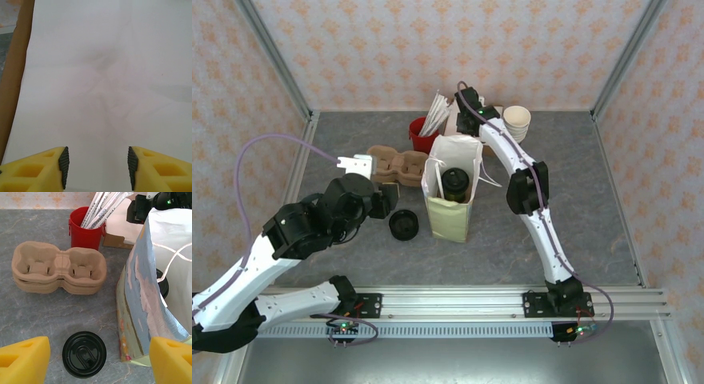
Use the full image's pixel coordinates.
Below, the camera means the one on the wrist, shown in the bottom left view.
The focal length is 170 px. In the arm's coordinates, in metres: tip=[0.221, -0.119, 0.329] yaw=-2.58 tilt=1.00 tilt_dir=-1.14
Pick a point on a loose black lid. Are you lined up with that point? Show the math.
Loose black lid: pixel (84, 354)
Going straight down, the gripper lands at: (75, 370)
Error right in the picture ≈ 0.016 m
Error up in the picture ≈ 0.031 m
Picture right, in the arm's axes = (cos(yaw), sin(yaw)) = (cos(-2.58), sin(-2.58)) = (-0.846, -0.533)
Picture up, in the arm's axes = (-sin(yaw), cos(yaw)) = (0.533, -0.846)
Move = error right × picture right + error up × picture up = 0.016 × (-0.846, -0.533) + 0.031 × (0.533, -0.846) = (0.003, -0.035) m
Goal = tip + move = (0.221, -0.119) + (0.003, -0.035) = (0.224, -0.154) m
Length of the move = √(0.003² + (-0.035)²) = 0.035 m
Lined up (within 0.02 m)? 0.035 ≥ 0.02, so no
